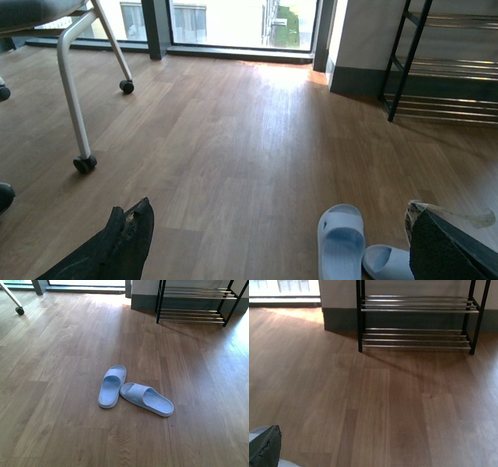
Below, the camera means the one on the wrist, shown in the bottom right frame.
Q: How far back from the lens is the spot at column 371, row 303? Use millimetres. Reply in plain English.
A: Looks like 1347 mm.
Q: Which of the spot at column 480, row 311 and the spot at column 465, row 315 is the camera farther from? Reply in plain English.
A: the spot at column 465, row 315
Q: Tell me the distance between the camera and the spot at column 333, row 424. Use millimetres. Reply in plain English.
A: Looks like 821 mm.
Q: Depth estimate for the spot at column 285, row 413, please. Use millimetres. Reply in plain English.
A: Estimated at 858 mm.
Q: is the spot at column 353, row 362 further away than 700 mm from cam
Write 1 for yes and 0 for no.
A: 1
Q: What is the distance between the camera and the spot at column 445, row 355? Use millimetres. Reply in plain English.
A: That's 1192 mm.
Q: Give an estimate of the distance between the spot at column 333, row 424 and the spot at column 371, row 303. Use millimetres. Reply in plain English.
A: Roughly 741 mm.
